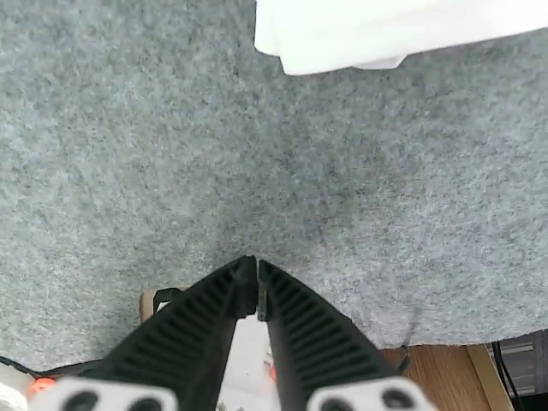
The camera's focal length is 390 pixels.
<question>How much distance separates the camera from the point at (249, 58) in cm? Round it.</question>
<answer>16</answer>
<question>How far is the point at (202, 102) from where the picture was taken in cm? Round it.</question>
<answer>17</answer>
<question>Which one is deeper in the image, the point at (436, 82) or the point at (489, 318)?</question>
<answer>point at (489, 318)</answer>
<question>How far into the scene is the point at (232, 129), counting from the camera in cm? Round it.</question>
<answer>18</answer>
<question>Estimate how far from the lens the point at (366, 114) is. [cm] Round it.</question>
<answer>17</answer>
